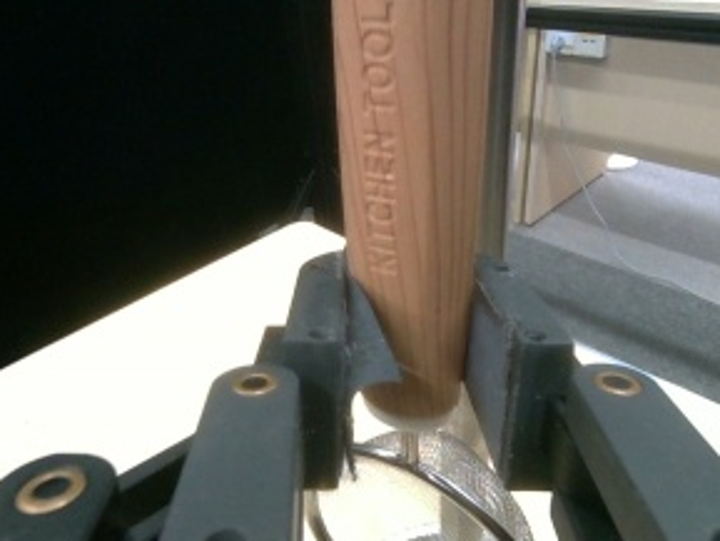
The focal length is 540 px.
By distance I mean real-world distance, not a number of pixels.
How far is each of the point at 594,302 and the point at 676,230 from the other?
0.51 metres

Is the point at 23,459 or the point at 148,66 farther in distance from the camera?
the point at 148,66

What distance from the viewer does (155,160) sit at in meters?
1.06

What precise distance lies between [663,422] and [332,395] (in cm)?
4.1

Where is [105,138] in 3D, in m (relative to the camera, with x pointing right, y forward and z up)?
(-0.461, 0.969, 0.240)

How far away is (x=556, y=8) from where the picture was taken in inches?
44.69

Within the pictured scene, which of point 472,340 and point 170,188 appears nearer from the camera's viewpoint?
point 472,340

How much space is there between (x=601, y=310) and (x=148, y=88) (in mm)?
1283

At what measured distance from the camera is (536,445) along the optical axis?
0.257ft

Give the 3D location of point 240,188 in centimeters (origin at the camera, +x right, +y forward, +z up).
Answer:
(-27.4, 123.6, 18.9)

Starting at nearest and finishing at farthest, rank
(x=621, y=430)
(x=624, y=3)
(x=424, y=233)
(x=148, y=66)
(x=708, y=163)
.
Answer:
1. (x=621, y=430)
2. (x=424, y=233)
3. (x=148, y=66)
4. (x=624, y=3)
5. (x=708, y=163)

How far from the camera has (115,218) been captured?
103.4 centimetres

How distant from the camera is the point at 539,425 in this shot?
0.08 meters

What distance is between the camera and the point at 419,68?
7.2cm

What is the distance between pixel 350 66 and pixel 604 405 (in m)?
0.06

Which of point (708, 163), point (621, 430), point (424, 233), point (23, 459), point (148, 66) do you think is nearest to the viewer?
point (621, 430)

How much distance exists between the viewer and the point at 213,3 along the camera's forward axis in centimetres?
103.4

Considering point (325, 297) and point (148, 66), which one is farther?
point (148, 66)

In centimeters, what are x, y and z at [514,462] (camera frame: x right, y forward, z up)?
(2.2, 7.9, -2.8)

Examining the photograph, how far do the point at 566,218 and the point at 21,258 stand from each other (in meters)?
1.67

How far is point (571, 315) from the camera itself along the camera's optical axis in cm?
152.8

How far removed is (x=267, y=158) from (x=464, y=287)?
1.23 metres

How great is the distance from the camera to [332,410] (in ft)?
0.25
